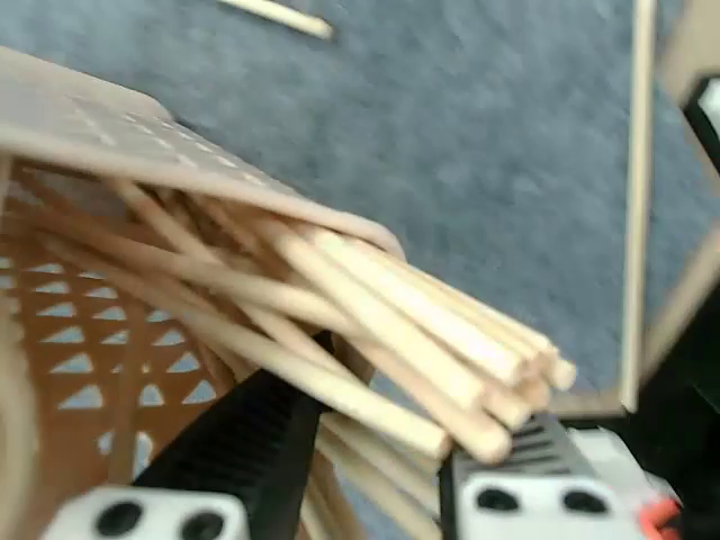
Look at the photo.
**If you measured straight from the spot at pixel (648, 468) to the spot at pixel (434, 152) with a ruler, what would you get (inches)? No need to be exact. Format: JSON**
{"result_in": 8}

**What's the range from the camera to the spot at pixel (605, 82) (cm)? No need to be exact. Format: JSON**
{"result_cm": 19}

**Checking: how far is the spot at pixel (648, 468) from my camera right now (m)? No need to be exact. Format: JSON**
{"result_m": 0.26}

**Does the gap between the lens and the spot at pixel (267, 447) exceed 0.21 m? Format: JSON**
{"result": false}

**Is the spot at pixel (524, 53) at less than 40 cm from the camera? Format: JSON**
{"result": true}

